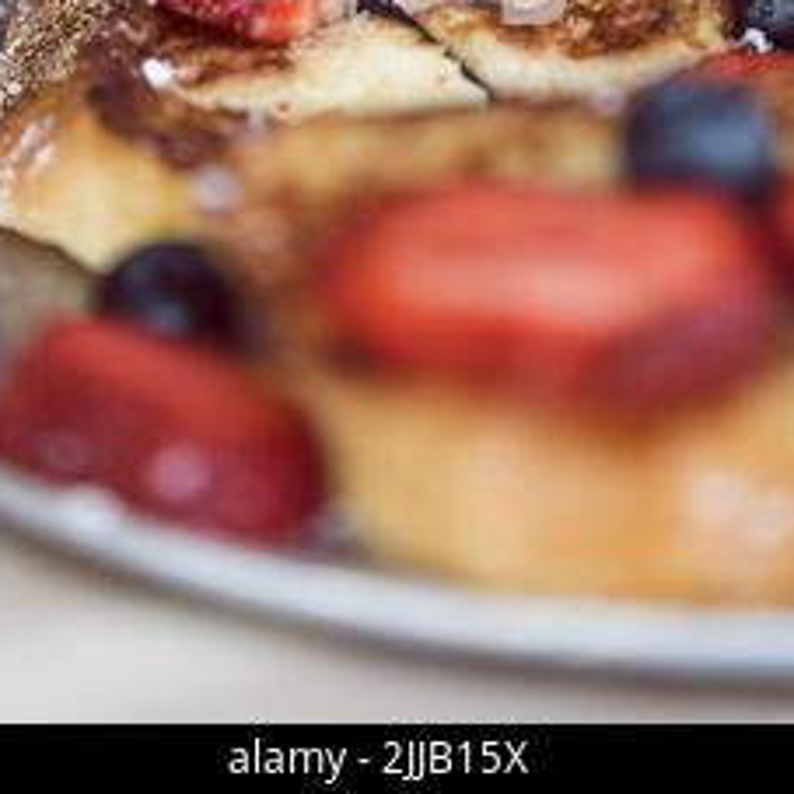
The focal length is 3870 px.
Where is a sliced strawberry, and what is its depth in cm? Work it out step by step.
Location: (554, 292)
Opposite edges: (320, 278), (771, 306)
Span in pixels = sqrt((771 - 320)^2 + (306 - 278)^2) = 452 px
Physical span: about 3.4 cm
Distance from the camera = focal length * physical span / span in pixels = 3870 * 3.4 / 452 = 29.1 cm
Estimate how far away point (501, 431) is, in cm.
28.7
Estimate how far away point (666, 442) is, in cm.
28.9
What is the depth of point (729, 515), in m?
0.289
